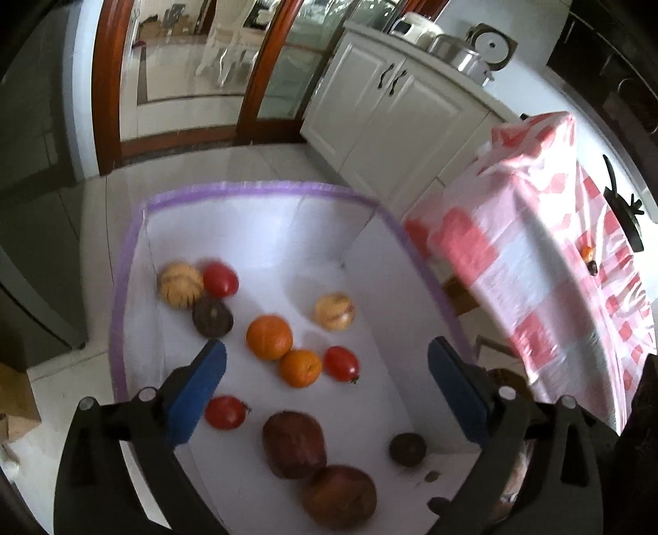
Checking: how far is the spot at pixel x=324, y=163 from my camera right now? Use meters. Leave out the unit.
Answer:
1.284
what depth is the spot at pixel x=380, y=275 at
Use meters. Leave out the unit.
Answer:
0.293
From where the camera stands, is the spot at pixel x=303, y=365 or the spot at pixel x=120, y=259 closer?
Answer:
spot at pixel x=120, y=259
Tell me how far into the scene the spot at pixel x=233, y=151 sits, measured from the camera. Use meters. Leave out the unit.
Answer:
1.144
What is the distance between the camera and the spot at pixel x=337, y=299? Use meters. Leave out the unit.
Answer:
0.280
